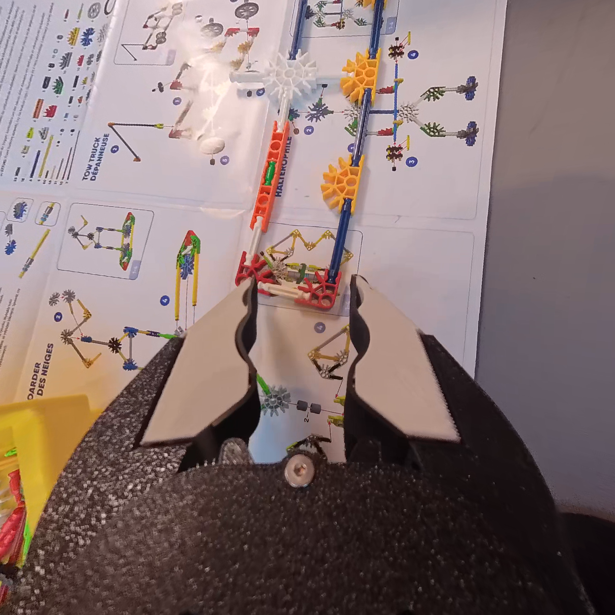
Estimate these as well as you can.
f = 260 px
Q: What distance is point (x=605, y=174) from the camera at?
A: About 14.4 centimeters
Q: I'd like to know which is nearer the camera: point (x=237, y=38) or point (x=236, y=369).
A: Point (x=236, y=369)
Q: From where the camera is, is point (x=289, y=158) the more distant one compared to point (x=34, y=131)? True or false?
A: False
Q: please estimate depth for point (x=345, y=86)
A: About 17.0 centimeters
Q: Depth to point (x=225, y=43), please.
A: About 19.4 centimeters
